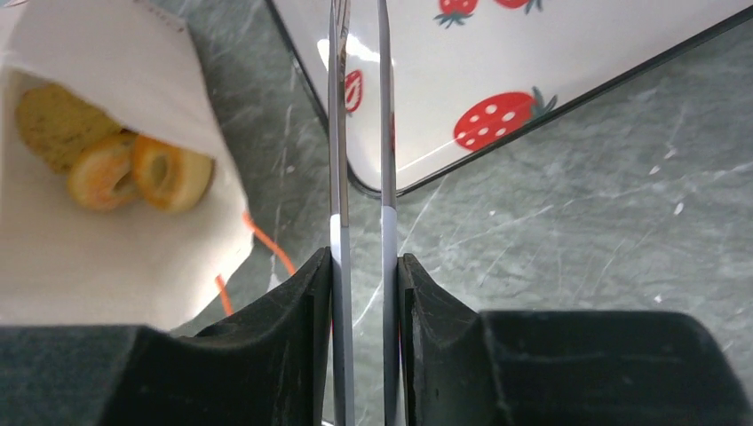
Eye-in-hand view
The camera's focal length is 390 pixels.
Operator: If the rough tan bun at pixel (61, 139) had to go to where the strawberry-print tray at pixel (500, 61) is, what would the move be in the camera's left/right, up/down and forward/back directions? Give it in cm.
Robot: right 37.4 / up 5.6 / back 2.9
Operator: is the golden-orange bread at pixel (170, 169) sitting to the left of the fingers? Return a boolean.
Robot: true
Operator: To put the golden-orange bread at the strawberry-print tray at pixel (500, 61), which way in the frame must it move? Answer with up or down.
Robot: up
